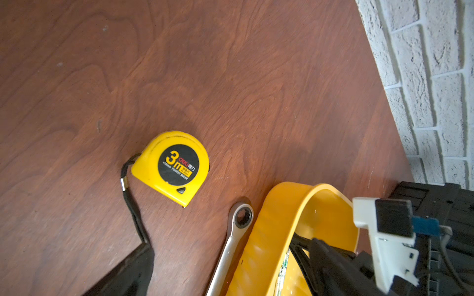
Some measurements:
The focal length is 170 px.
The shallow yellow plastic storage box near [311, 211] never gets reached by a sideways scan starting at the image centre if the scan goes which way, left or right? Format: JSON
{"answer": "left"}

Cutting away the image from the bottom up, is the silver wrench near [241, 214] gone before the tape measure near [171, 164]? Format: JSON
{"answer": "yes"}

